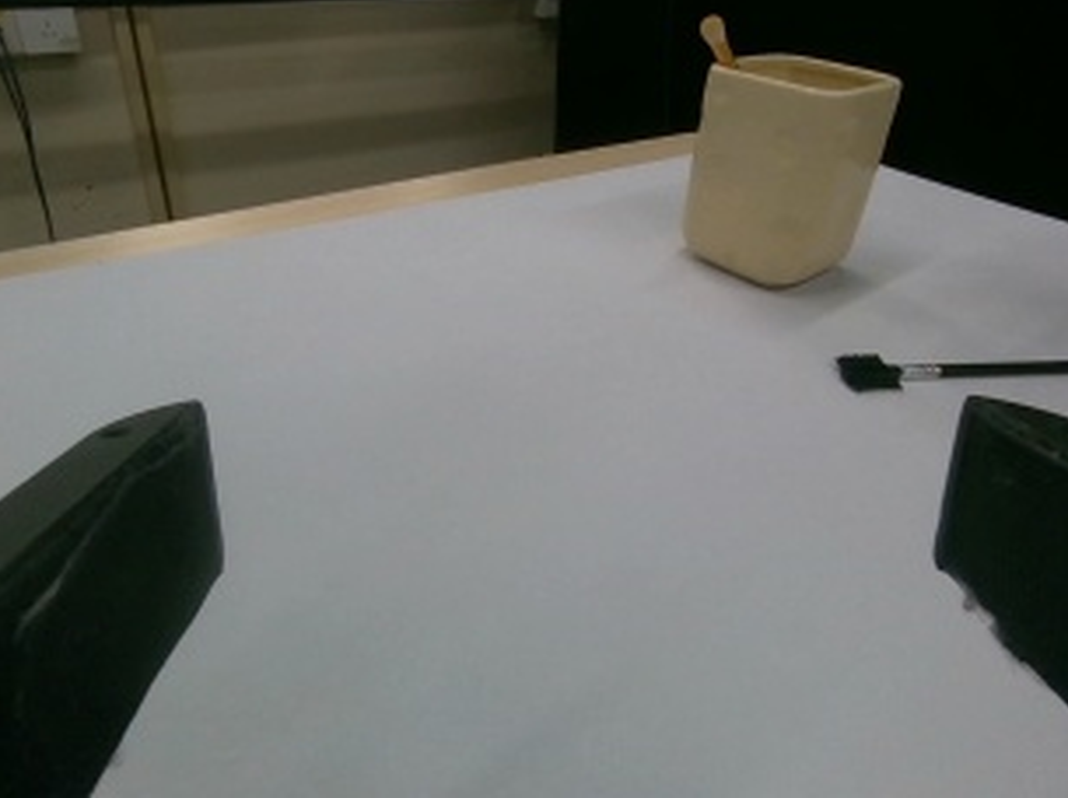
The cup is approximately 9.9 cm in width.
